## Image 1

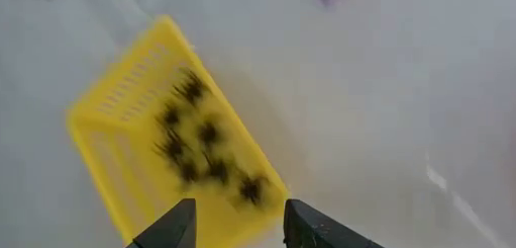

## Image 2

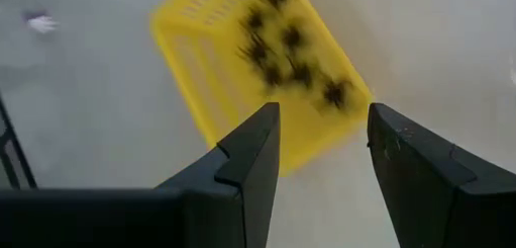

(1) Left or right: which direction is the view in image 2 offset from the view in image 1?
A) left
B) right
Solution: A
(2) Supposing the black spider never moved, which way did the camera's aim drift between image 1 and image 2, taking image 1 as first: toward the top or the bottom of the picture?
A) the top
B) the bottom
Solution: B
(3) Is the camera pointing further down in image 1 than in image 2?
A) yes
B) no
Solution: B
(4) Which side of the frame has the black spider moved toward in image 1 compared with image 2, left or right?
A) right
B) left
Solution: B
